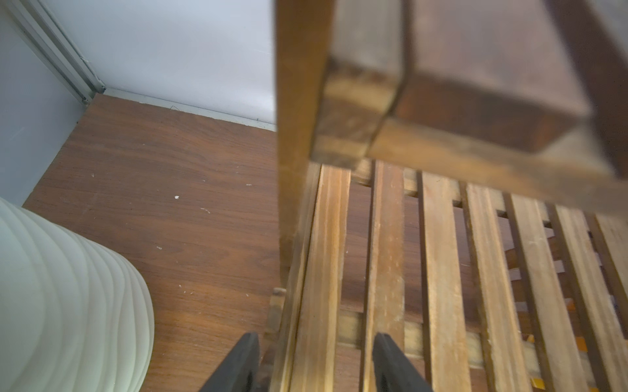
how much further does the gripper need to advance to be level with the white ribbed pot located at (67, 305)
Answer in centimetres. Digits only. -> 2.2
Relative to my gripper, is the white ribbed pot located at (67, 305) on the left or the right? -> left
